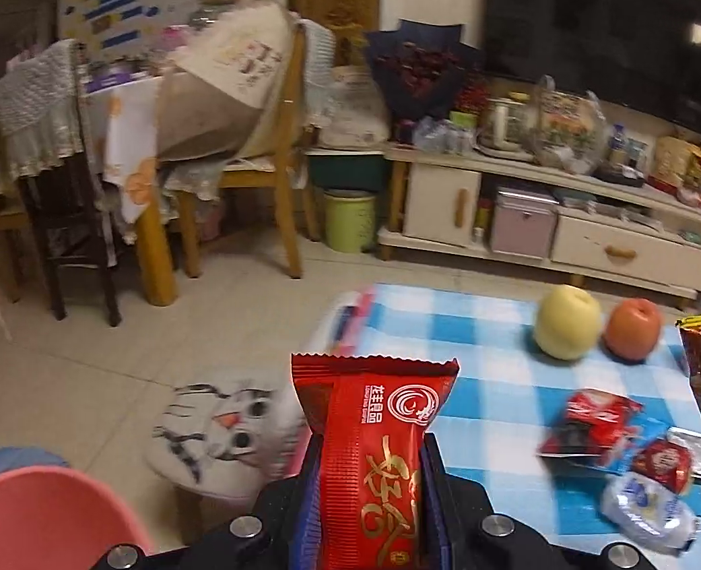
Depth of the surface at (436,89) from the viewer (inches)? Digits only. 52.4
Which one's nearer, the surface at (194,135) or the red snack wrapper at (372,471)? red snack wrapper at (372,471)
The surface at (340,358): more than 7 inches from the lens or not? no
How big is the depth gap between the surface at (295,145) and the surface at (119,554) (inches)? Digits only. 57.1
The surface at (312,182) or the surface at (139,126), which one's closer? surface at (139,126)
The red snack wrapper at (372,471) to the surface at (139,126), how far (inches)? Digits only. 50.1
